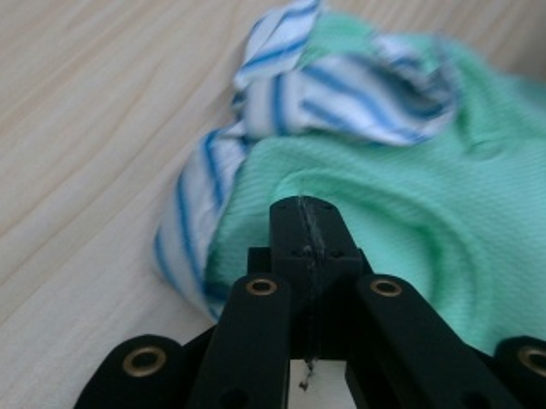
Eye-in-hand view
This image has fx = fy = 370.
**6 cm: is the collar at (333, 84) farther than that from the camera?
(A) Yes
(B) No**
(A)

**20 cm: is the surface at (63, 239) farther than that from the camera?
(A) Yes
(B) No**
(B)

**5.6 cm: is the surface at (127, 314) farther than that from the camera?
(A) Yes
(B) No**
(A)

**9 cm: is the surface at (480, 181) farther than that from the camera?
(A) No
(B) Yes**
(B)

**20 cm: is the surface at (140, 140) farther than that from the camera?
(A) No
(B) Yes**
(A)

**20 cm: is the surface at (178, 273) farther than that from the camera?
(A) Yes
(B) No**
(B)

